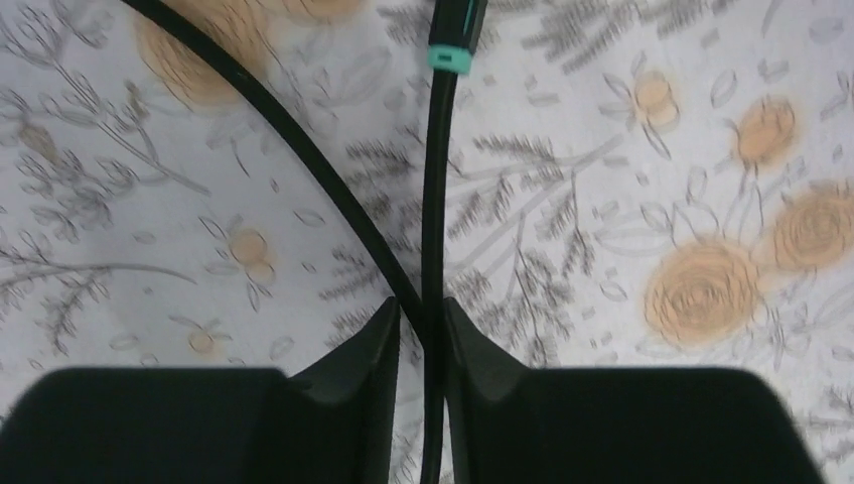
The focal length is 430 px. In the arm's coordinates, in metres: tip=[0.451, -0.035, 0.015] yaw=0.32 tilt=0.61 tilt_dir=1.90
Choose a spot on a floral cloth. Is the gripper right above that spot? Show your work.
Floral cloth: at (651, 227)
Going straight down, the gripper lands at: (422, 301)
Error right in the image ≈ 0.076 m
Error up in the image ≈ 0.026 m
Image right, in the arm's axes = (cos(yaw), sin(yaw)) = (cos(0.32), sin(0.32)) = (0.949, 0.315)
Image up, in the arm's axes = (-sin(yaw), cos(yaw)) = (-0.315, 0.949)
Move = error right × image right + error up × image up = 0.076 × (0.949, 0.315) + 0.026 × (-0.315, 0.949) = (0.064, 0.049) m
Target = tip + move = (0.451, -0.035) + (0.064, 0.049) = (0.515, 0.014) m
Length of the move = √(0.064² + 0.049²) = 0.081 m
Lined up (within 0.02 m)? 0.081 ≥ 0.02, so no
